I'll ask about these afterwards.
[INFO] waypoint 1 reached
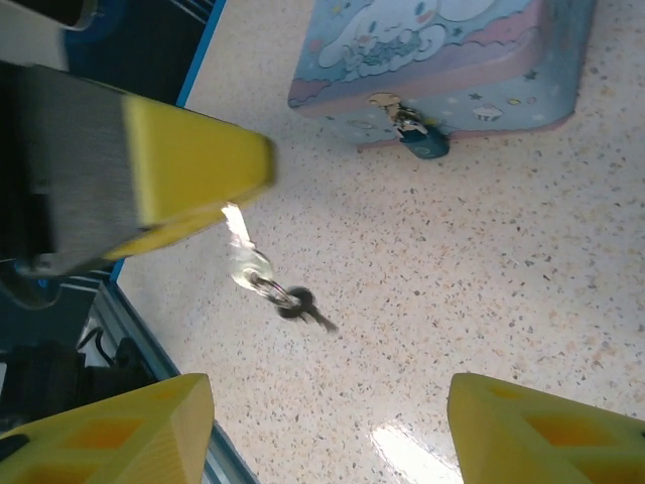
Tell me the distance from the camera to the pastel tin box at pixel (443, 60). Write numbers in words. twenty centimetres
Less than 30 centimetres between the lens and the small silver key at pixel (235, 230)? yes
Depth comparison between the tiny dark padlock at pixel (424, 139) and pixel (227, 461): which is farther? pixel (227, 461)
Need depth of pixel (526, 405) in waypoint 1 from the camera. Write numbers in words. seven centimetres
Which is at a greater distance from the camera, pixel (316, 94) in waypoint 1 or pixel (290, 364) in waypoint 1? pixel (290, 364) in waypoint 1
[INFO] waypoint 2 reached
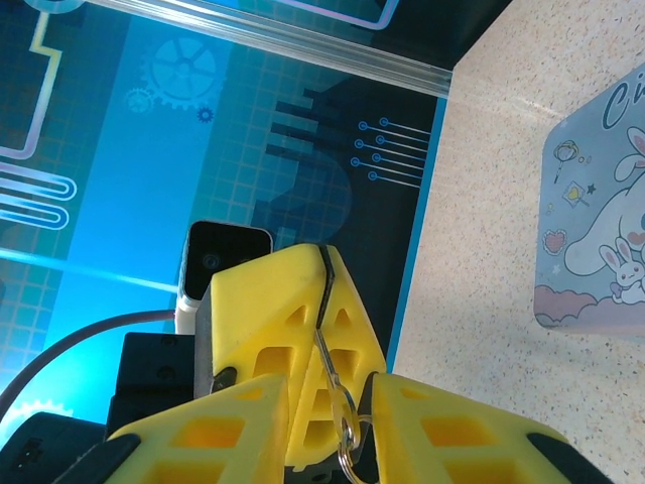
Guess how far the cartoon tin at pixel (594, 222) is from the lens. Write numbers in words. twenty centimetres
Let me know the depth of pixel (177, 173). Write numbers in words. seventy-two centimetres
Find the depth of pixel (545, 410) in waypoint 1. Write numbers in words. seven centimetres
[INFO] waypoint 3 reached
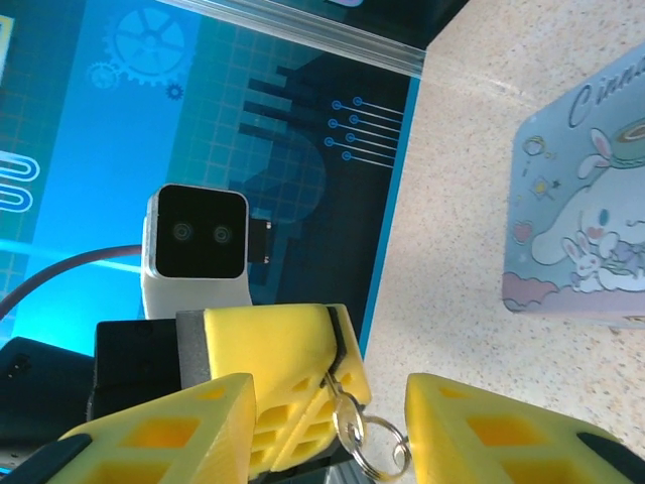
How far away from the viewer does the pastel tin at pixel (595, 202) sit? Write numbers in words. nineteen centimetres
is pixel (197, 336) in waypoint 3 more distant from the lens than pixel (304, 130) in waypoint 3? no
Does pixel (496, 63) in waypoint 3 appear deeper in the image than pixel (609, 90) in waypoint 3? yes
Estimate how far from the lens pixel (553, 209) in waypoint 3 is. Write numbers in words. twenty-two centimetres
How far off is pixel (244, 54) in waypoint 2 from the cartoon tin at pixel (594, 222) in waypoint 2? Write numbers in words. seventy-two centimetres
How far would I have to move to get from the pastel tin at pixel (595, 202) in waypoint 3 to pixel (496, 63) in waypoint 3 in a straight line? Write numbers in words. thirty-four centimetres
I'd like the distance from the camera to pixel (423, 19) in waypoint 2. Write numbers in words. sixty-four centimetres
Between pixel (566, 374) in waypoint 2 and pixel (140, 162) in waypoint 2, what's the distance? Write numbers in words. seventy-two centimetres
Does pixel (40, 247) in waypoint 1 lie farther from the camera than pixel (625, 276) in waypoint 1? no
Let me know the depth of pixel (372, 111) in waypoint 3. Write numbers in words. seventy-eight centimetres
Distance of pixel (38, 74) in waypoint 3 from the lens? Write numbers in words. sixty-seven centimetres
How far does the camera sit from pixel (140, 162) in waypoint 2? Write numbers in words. seventy-two centimetres
